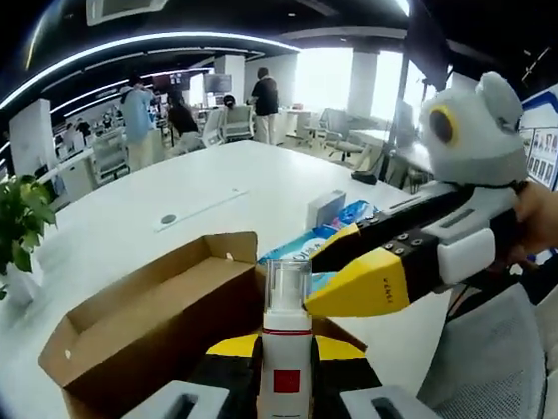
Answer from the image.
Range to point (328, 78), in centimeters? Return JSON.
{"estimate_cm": 397.1}
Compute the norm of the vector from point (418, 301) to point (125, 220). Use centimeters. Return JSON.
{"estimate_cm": 71.1}
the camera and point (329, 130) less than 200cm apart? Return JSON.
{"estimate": false}
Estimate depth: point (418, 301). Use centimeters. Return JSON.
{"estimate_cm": 27.9}
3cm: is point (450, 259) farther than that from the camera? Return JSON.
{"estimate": true}
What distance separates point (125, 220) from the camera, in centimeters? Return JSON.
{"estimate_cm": 47.2}
